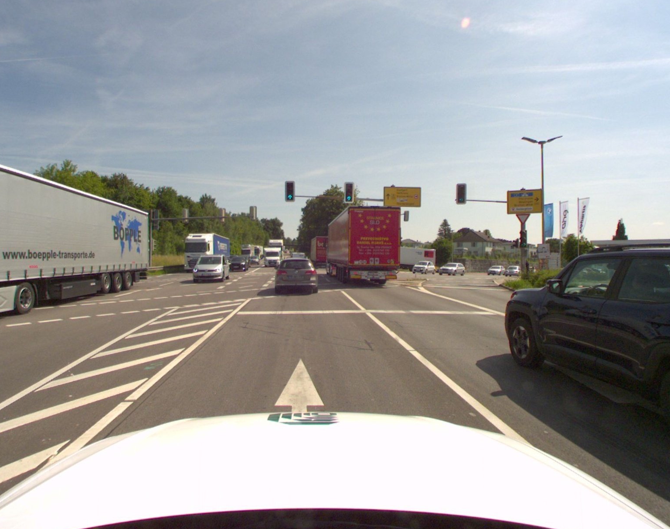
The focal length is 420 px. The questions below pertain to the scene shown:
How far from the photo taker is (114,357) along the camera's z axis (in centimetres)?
633

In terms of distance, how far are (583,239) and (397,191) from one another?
28388mm

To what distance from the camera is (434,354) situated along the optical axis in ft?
22.2

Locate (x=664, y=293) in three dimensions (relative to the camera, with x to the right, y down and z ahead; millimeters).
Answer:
(3151, 266, 4409)

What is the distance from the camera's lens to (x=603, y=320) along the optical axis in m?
4.59

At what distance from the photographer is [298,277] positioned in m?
16.2

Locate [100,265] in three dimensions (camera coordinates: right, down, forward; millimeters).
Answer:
(-9538, 52, 16266)

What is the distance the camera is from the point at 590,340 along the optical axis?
15.9ft

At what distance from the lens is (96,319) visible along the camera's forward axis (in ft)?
34.3

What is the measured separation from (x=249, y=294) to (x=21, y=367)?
11.1 meters

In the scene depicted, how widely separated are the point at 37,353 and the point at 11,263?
5748 mm

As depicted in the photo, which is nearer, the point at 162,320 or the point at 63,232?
the point at 162,320

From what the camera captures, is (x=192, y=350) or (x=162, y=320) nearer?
(x=192, y=350)

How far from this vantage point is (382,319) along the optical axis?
33.3 ft

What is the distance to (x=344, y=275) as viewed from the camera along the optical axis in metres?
24.0

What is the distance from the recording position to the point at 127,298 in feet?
52.1

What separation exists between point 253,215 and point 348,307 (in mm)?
27007

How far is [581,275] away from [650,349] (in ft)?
4.17

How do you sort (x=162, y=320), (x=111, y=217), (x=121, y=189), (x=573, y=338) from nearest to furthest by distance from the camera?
(x=573, y=338) → (x=162, y=320) → (x=111, y=217) → (x=121, y=189)

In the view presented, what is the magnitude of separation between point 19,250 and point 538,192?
27.6 meters

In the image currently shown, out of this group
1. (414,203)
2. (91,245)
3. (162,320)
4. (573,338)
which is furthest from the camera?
(414,203)

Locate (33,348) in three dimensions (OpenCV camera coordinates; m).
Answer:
(-5.32, 1.46, 7.03)

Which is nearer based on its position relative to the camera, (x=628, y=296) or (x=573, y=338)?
(x=628, y=296)
